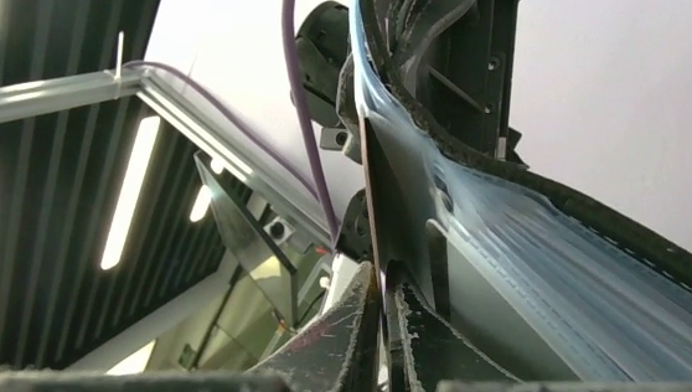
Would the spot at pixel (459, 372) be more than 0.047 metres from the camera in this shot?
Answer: yes
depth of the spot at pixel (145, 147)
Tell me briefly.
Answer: The camera is 3.187 metres from the spot at pixel (145, 147).
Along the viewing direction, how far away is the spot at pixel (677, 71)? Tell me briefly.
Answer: Maybe 0.511 metres.
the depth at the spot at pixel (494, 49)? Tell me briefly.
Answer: 0.231 metres from the camera.
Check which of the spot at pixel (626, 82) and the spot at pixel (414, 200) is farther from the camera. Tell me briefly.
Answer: Probably the spot at pixel (626, 82).
